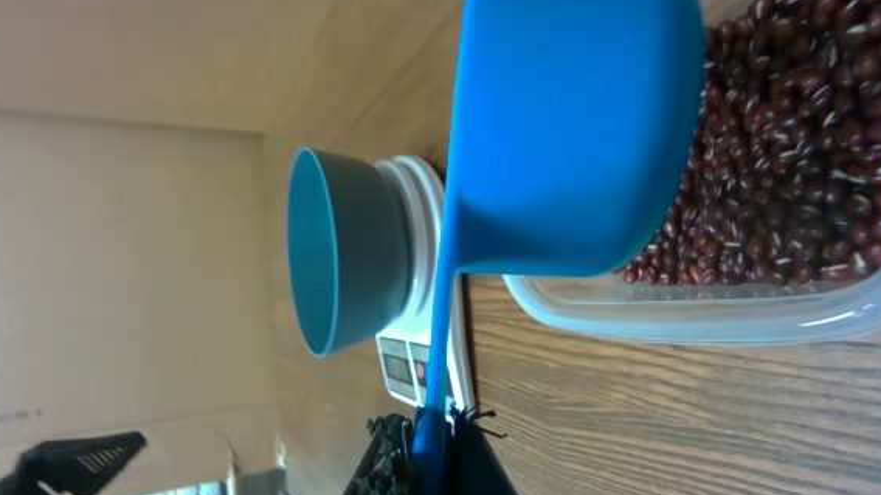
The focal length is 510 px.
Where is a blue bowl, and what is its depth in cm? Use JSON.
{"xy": [348, 224], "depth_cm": 33.8}
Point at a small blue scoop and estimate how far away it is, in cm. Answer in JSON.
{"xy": [582, 50], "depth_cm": 9.8}
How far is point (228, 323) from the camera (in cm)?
112.8
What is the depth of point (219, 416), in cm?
110.8
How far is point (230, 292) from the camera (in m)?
1.13
